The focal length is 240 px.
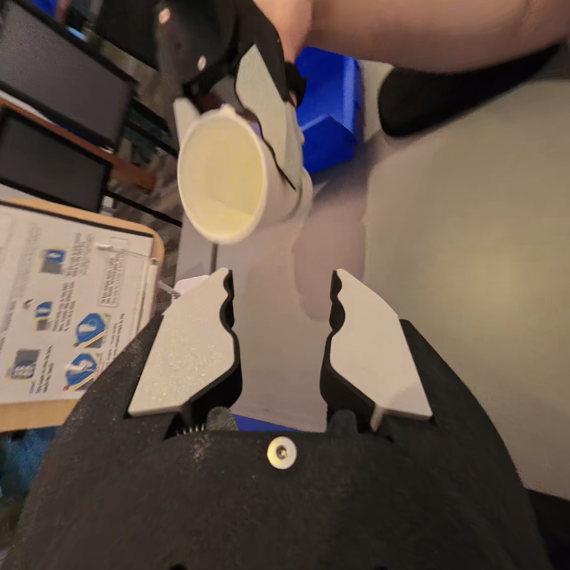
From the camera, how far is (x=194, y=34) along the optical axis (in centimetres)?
16.6

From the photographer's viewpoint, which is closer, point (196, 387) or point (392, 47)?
point (196, 387)

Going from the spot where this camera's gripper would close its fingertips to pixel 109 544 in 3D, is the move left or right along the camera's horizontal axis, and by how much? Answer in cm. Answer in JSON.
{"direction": "left", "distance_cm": 2.7}

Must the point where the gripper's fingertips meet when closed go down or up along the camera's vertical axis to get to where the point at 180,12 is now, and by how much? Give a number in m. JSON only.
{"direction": "up", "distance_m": 0.181}

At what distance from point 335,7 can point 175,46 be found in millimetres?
155

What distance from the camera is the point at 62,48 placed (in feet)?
2.19

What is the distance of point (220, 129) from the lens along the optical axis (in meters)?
0.17

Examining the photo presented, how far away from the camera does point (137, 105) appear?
6.680 feet

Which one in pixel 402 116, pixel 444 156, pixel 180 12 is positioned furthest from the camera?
pixel 402 116

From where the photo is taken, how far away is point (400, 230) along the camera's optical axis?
323mm

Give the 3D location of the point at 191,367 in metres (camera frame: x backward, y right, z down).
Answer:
(-0.071, -0.028, 0.025)

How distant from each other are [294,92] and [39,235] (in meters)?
0.45

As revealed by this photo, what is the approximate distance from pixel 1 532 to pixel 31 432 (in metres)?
1.27

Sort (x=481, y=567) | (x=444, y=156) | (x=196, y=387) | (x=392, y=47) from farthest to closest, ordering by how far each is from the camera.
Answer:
1. (x=444, y=156)
2. (x=392, y=47)
3. (x=196, y=387)
4. (x=481, y=567)

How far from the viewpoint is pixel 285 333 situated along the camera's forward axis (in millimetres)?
403

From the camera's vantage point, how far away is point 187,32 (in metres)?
0.17

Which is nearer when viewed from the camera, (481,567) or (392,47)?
(481,567)

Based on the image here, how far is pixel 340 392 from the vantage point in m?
0.07

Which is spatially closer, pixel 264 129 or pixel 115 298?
pixel 264 129

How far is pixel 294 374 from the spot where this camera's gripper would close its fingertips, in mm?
275

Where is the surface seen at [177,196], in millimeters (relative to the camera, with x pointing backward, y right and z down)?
(-2430, -1093, -897)

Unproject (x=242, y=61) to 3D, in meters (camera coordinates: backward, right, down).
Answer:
(-0.162, -0.029, -0.151)

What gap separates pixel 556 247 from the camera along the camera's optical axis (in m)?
0.23

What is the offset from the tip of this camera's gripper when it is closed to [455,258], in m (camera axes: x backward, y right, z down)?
(-0.134, 0.199, -0.023)

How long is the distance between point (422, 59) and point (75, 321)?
58.4 centimetres

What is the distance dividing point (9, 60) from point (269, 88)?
922 mm

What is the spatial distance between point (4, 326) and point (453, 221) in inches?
24.31
